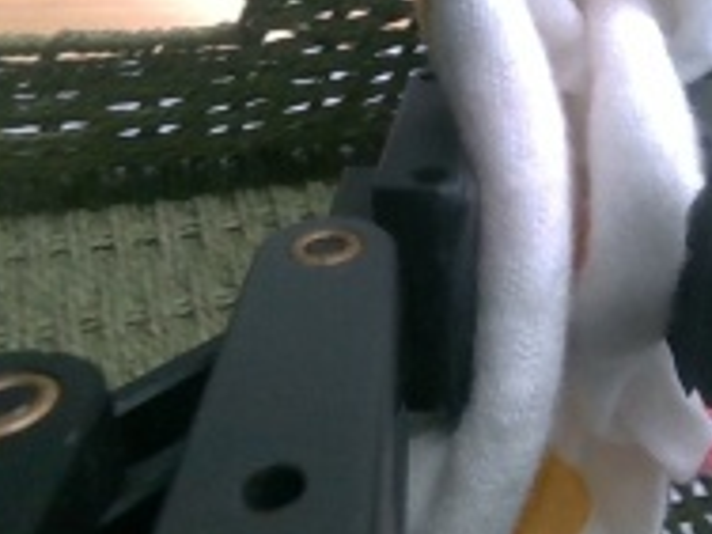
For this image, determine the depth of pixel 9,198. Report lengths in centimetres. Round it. 27 cm
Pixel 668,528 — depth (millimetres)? 217 mm
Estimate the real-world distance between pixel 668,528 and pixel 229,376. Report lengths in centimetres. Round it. 19 cm
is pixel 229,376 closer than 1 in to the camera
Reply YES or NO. NO
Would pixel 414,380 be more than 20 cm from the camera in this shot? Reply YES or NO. NO
